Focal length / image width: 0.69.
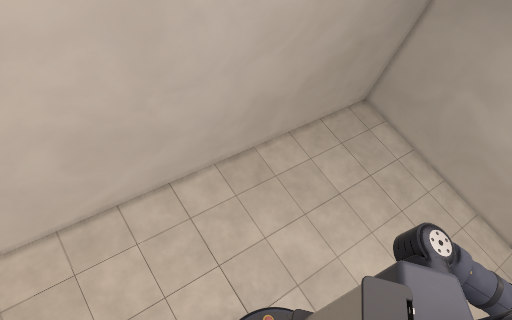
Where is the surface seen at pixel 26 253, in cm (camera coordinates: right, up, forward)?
(-106.3, -43.3, 165.0)

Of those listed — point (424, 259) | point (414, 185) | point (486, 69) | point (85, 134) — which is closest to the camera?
point (424, 259)

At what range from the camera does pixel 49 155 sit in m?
1.32

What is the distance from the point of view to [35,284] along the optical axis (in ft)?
5.21

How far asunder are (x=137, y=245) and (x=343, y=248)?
3.695ft

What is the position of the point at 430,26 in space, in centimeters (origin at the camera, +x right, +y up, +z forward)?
(108.3, 82.8, 221.0)

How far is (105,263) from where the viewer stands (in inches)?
67.07

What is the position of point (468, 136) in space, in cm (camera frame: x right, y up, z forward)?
(135.4, 15.0, 227.0)

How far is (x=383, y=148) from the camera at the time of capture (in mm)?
2570

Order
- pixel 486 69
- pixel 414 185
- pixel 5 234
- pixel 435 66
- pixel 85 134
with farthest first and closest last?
pixel 414 185 > pixel 435 66 > pixel 486 69 > pixel 5 234 > pixel 85 134

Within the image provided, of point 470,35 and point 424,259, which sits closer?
point 424,259

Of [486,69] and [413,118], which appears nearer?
[486,69]

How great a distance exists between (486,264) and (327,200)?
3.471 feet

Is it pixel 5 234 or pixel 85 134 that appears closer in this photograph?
pixel 85 134

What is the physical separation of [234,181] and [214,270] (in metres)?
0.55

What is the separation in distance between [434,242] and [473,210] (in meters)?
1.98

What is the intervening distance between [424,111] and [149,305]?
2097 millimetres

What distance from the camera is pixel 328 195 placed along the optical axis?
7.299ft

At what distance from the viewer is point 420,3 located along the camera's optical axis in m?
2.11

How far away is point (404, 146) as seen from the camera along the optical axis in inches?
103.60

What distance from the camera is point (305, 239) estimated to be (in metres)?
2.02

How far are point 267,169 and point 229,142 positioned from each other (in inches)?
12.63

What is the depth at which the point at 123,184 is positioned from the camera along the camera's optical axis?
1.76 m
